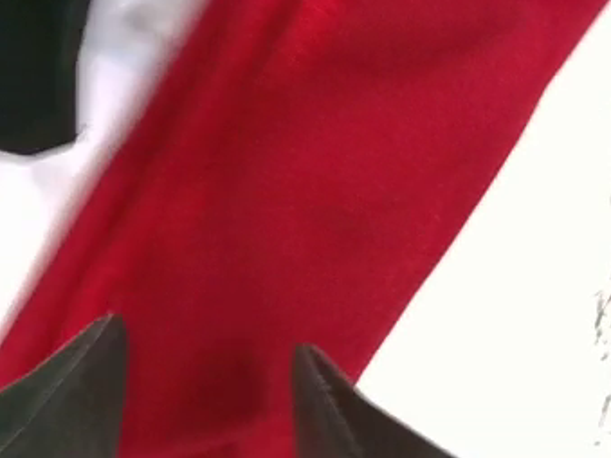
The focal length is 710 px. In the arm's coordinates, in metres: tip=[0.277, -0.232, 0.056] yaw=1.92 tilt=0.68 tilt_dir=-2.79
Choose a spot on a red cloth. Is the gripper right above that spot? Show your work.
Red cloth: pixel (361, 73)
Going straight down, the gripper lands at: (203, 320)
Error right in the picture ≈ 0.039 m
Error up in the picture ≈ 0.060 m
Picture right, in the arm's axes = (cos(yaw), sin(yaw)) = (cos(1.92), sin(1.92)) = (-0.342, 0.940)
Picture up, in the arm's axes = (-sin(yaw), cos(yaw)) = (-0.940, -0.342)
Move = error right × picture right + error up × picture up = 0.039 × (-0.342, 0.940) + 0.060 × (-0.940, -0.342) = (-0.070, 0.016) m
Goal = tip + move = (0.277, -0.232) + (-0.070, 0.016) = (0.207, -0.216) m
Length of the move = √((-0.070)² + 0.016²) = 0.072 m
Lined up (within 0.02 m)? 0.072 ≥ 0.02, so no
